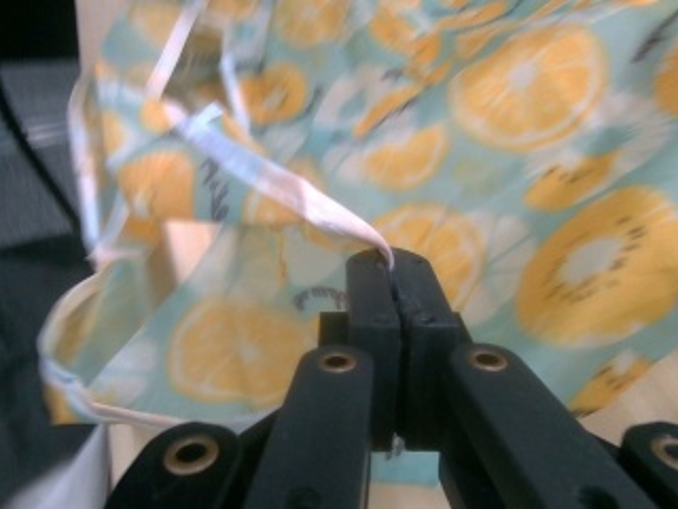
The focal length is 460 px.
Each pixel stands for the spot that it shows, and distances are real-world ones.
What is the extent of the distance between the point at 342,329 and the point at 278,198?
0.218 feet

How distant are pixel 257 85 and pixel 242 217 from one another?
0.13m

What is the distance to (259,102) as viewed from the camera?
10.04 inches

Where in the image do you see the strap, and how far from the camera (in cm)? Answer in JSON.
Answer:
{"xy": [297, 196], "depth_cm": 13.1}

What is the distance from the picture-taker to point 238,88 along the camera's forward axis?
25.7 centimetres

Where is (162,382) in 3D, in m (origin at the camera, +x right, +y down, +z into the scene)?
(-0.065, 0.047, 0.168)

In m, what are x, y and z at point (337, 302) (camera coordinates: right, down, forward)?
(0.000, 0.015, 0.149)

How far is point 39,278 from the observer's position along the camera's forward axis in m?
0.30

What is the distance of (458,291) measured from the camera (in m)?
0.18

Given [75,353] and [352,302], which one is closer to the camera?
[352,302]

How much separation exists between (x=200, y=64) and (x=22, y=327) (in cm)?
18.8

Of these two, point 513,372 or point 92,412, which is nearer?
point 513,372

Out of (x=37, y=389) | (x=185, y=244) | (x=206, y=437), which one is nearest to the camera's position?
(x=206, y=437)

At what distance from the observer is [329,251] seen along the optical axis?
15.1 cm

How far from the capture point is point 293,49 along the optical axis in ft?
0.84

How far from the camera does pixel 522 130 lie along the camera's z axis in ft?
0.58

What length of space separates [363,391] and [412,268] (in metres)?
0.04

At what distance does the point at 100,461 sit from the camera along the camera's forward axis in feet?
0.76
